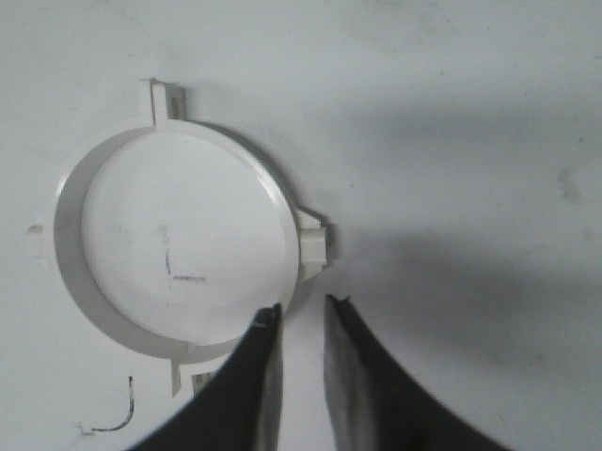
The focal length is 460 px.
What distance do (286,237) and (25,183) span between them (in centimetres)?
14.3

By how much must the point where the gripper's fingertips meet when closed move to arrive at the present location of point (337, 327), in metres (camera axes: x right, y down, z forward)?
(0.006, -0.007, -0.015)

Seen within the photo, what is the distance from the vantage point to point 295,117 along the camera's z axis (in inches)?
8.59

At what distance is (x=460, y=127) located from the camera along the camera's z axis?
20.8 centimetres

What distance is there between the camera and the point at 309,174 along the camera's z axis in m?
0.221

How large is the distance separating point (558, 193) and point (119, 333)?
8.60 inches

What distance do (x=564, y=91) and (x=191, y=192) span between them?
175mm

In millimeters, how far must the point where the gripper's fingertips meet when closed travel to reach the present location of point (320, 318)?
117

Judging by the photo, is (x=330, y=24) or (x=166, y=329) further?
(x=166, y=329)

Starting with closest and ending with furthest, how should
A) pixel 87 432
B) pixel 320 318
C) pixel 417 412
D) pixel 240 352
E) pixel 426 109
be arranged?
pixel 417 412
pixel 240 352
pixel 426 109
pixel 320 318
pixel 87 432

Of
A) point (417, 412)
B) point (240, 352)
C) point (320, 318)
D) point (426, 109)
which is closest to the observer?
point (417, 412)

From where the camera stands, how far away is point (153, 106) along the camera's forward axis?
8.24 inches

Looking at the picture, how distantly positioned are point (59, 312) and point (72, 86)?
0.119 metres

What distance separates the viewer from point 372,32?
0.208 metres

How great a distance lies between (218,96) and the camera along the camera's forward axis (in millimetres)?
222

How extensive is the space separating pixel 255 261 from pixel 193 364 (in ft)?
0.187

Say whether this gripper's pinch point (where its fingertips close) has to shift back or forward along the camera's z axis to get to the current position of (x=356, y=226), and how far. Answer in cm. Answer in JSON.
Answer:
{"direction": "forward", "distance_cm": 10.5}

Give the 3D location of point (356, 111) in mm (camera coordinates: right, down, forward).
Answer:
(27, -48, 214)

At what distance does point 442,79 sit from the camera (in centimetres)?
20.7

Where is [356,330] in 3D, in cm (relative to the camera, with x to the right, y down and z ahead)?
(1.2, 2.4, 9.8)

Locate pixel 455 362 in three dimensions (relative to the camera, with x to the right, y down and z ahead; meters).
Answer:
(0.076, 0.071, 0.224)

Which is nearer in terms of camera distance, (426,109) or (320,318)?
(426,109)

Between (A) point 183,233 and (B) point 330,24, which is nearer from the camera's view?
(B) point 330,24

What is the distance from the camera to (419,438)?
0.206 feet

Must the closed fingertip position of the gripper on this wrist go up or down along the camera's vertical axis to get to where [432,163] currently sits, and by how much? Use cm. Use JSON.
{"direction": "up", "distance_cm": 5.5}

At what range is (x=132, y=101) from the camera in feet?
0.751

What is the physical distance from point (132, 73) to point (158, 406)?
0.569 ft
